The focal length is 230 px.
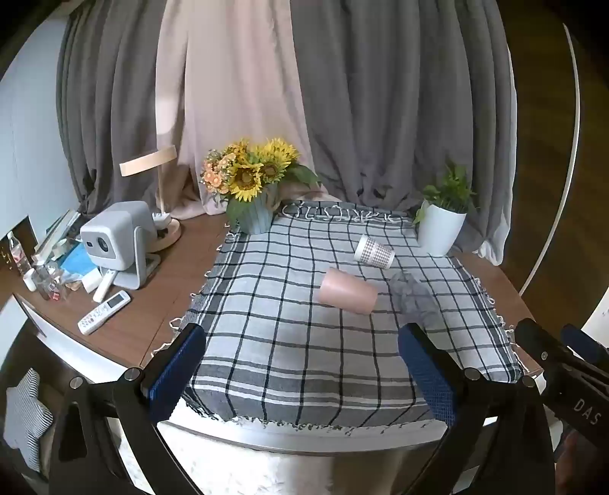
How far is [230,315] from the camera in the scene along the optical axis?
43.6 centimetres

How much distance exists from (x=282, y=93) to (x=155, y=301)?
64.2 cm

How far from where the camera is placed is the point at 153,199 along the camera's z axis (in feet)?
2.54

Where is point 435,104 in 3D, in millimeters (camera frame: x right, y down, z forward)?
(406, -468, 505)

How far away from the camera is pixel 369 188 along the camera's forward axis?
2.387 ft

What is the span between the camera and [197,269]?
1.816 feet

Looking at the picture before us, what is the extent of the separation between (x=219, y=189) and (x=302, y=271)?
28.0cm

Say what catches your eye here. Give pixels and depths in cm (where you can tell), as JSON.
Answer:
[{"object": "white patterned paper cup", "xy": [373, 252], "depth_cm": 54.3}, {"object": "projector", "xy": [118, 243], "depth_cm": 38.9}, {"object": "checked cloth", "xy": [289, 342], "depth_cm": 39.2}, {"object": "white plant pot", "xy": [441, 228], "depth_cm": 56.8}, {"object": "clear greyish cup", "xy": [417, 301]}, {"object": "sunflower pot", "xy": [253, 213], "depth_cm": 64.1}]

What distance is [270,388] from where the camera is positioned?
319 millimetres

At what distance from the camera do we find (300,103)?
62.4 centimetres

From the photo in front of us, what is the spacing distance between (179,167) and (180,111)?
211 millimetres

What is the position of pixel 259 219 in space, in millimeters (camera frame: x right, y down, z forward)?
(-121, -113, 659)

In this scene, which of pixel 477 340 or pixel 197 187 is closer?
pixel 477 340

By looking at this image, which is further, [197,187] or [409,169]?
[197,187]

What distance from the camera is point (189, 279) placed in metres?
0.52

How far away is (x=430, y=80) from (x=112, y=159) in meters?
1.16

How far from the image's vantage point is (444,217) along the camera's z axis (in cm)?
54.3

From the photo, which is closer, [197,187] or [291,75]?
[291,75]
